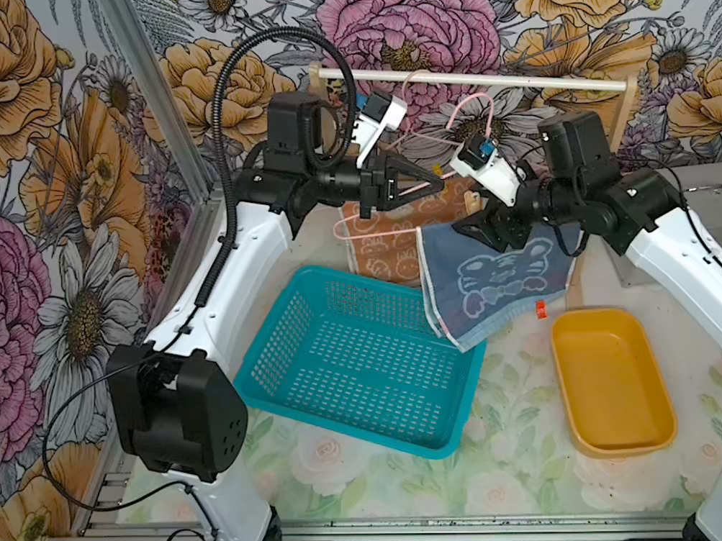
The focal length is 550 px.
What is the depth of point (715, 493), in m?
0.615
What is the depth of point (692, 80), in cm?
107.6
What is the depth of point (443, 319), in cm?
87.7
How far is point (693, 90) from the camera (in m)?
1.095
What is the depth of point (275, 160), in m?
0.634
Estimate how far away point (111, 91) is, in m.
0.939
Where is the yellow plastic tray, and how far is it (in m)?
(615, 388), 0.923 m
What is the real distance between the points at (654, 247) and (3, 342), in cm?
80.2
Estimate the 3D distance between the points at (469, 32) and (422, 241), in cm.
44.7
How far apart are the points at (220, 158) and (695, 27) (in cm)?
86.2
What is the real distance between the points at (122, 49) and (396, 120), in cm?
64.0
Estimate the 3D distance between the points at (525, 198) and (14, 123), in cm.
67.3
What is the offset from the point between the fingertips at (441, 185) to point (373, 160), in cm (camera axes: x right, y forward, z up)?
-8.1, -3.5, 2.6
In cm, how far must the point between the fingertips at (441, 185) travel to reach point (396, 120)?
10.2
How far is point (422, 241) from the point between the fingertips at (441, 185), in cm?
10.8
